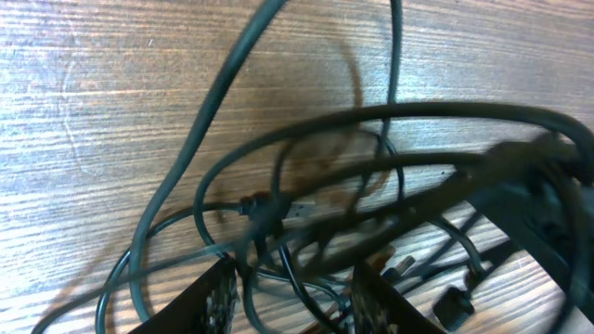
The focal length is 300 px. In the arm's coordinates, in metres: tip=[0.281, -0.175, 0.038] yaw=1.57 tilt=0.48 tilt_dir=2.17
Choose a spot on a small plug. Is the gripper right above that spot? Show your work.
Small plug: at (277, 209)
Going straight down, the gripper lands at: (252, 219)
Error right in the image ~ 0.013 m
Error up in the image ~ 0.003 m
Image right, in the arm's axes = (cos(yaw), sin(yaw)) = (cos(1.57), sin(1.57)) = (0.001, 1.000)
Image up, in the arm's axes = (-sin(yaw), cos(yaw)) = (-1.000, 0.001)
Move = error right * image right + error up * image up = 0.013 * (0.001, 1.000) + 0.003 * (-1.000, 0.001) = (-0.003, 0.013) m
New position = tip + move = (0.281, -0.175) + (-0.003, 0.013) = (0.278, -0.162) m
Length of the move = sqrt((-0.003)**2 + 0.013**2) = 0.013 m
Lined up (within 0.02 m)? 0.013 < 0.02, so yes
